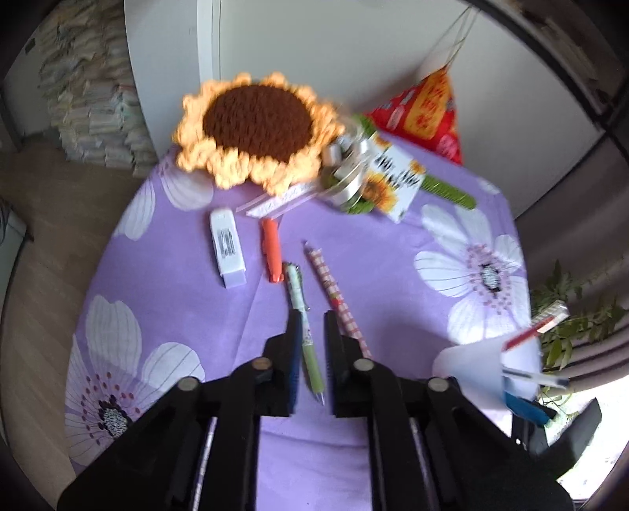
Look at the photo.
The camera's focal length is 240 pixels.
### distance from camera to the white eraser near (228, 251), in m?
0.203 m

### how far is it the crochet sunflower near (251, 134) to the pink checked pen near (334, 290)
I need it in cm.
17.1 cm

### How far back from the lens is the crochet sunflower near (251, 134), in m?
0.210 m

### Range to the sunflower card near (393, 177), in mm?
265 mm

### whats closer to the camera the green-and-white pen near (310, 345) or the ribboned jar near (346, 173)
the green-and-white pen

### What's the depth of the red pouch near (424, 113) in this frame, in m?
0.350 m

